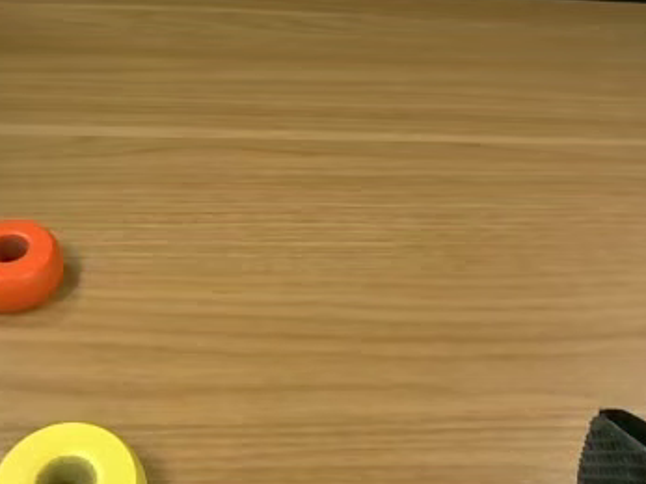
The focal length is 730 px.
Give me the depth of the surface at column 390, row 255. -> 35.0 cm
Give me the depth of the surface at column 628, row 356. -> 32.6 cm
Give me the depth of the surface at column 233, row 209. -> 36.0 cm
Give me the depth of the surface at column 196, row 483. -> 24.6 cm
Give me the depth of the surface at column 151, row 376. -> 27.5 cm
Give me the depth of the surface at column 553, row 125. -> 47.2 cm
